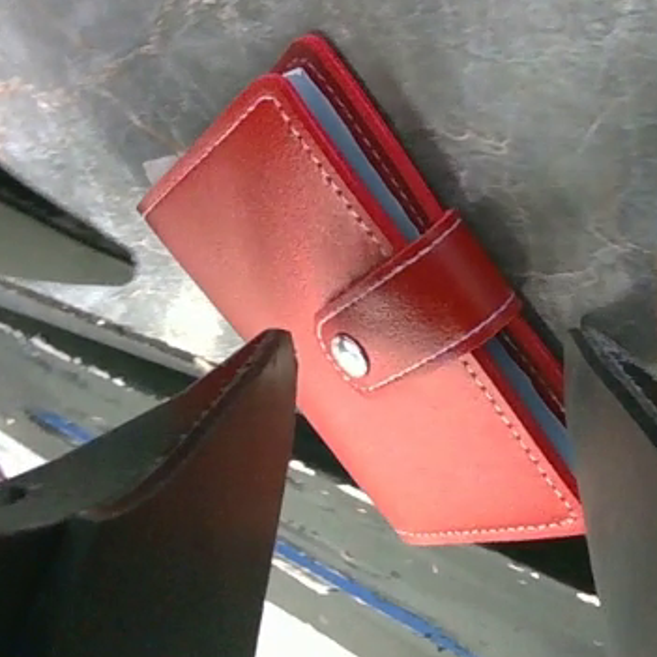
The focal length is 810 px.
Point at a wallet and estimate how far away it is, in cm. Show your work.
Position in the image: (294, 214)
Edges: (222, 112), (555, 536)
Apparent size = √((555 - 222)² + (536 - 112)²) = 539 px
Actual size ≈ 10.6 cm
Distance = focal length × actual size / apparent size = 810 × 10.6 / 539 = 15.9 cm
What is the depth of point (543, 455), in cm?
15.1
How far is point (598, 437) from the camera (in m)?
0.124
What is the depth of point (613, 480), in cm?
11.3
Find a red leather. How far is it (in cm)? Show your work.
Position in the image: (433, 302)
Edges: (377, 265), (447, 360)
Apparent size = √((447 - 377)² + (360 - 265)²) = 118 px
Actual size ≈ 2.2 cm
Distance = focal length × actual size / apparent size = 810 × 2.2 / 118 = 15.1 cm
